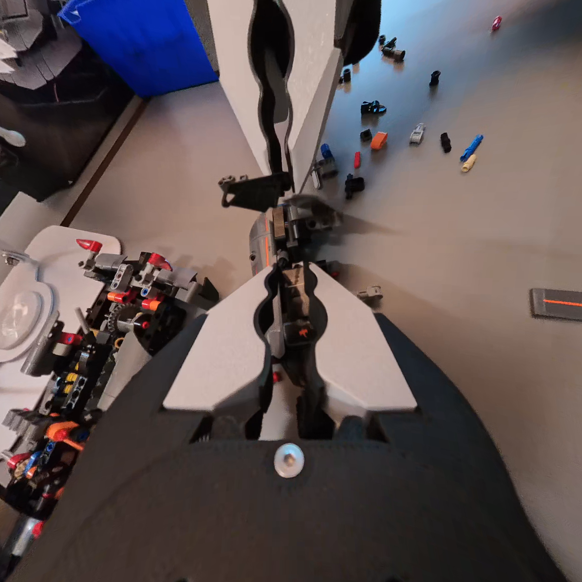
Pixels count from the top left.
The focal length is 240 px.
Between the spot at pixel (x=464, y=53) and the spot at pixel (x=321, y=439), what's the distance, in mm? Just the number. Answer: 341
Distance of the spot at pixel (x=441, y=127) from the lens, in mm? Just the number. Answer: 199
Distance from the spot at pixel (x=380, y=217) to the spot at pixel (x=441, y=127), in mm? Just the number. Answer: 95
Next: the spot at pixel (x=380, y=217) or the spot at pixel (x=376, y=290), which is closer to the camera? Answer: spot at pixel (x=376, y=290)
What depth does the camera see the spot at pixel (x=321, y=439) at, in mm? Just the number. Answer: 146
